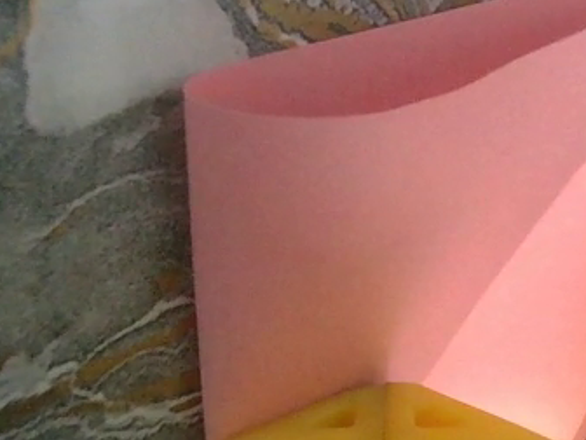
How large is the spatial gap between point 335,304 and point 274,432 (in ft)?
0.052

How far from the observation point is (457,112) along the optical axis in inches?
3.37

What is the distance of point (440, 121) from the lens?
84 millimetres

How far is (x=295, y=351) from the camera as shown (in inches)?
3.24

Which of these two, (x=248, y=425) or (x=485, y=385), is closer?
(x=248, y=425)

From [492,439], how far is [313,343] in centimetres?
2.3

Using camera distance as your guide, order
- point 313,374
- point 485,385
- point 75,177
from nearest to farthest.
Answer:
1. point 75,177
2. point 313,374
3. point 485,385

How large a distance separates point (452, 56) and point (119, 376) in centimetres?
5.2

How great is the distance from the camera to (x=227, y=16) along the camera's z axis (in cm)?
6.5

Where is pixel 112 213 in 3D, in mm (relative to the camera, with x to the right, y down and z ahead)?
(-16, -1, 65)

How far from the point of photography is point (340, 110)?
2.96 inches

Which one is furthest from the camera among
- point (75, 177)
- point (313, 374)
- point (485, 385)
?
point (485, 385)

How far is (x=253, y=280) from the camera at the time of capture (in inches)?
2.97

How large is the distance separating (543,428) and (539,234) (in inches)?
1.64

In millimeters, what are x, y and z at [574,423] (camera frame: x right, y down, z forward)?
(55, 40, 132)

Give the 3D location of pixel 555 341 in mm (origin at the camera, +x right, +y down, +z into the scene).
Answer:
(46, 21, 118)

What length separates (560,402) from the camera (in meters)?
0.126

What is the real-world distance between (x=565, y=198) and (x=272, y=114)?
5.9 cm

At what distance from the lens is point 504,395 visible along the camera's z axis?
114 mm

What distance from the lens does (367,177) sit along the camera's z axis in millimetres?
80

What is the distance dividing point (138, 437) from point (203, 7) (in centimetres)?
4.4

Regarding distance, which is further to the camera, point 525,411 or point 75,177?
point 525,411

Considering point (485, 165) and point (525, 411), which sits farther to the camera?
point (525, 411)
